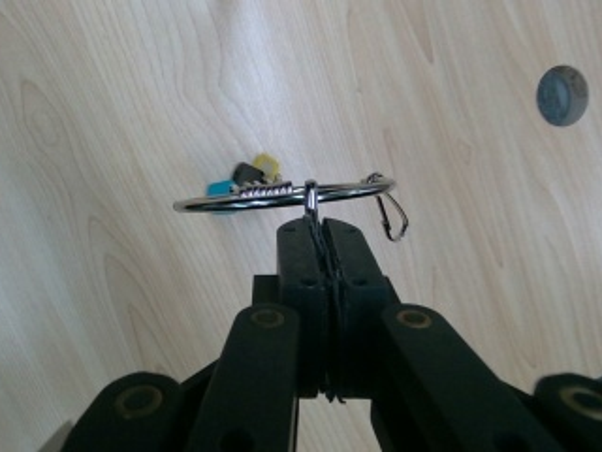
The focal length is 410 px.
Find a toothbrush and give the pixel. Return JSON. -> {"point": null}
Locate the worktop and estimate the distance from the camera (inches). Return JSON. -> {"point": [72, 142], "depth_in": 10}
